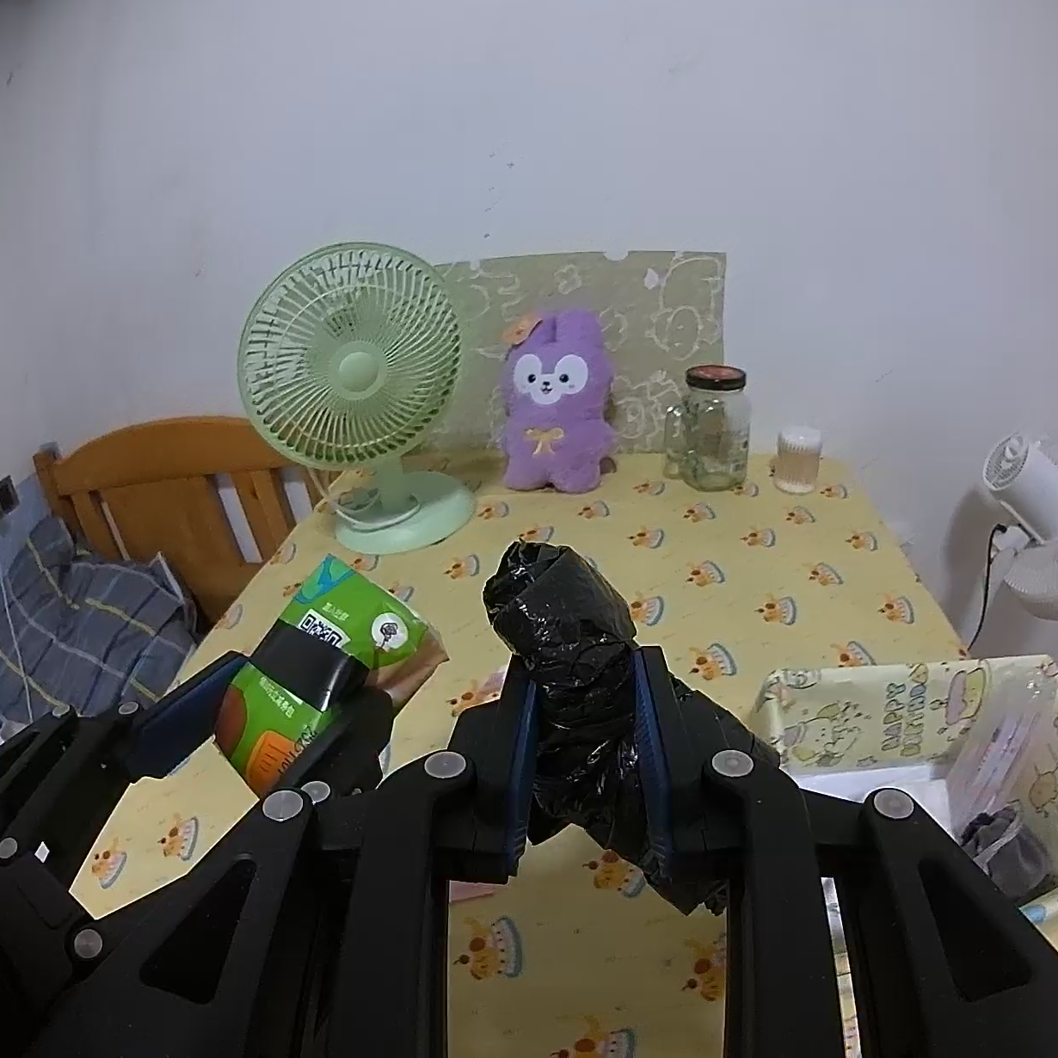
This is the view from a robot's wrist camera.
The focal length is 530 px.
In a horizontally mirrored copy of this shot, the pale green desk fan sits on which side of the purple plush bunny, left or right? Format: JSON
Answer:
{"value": "right"}
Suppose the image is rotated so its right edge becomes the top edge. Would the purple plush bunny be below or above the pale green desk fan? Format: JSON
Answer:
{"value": "above"}
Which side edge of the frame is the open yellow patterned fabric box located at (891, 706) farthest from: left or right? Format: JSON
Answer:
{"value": "left"}
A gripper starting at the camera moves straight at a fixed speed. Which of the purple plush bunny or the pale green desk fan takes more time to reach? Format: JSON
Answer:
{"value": "the purple plush bunny"}
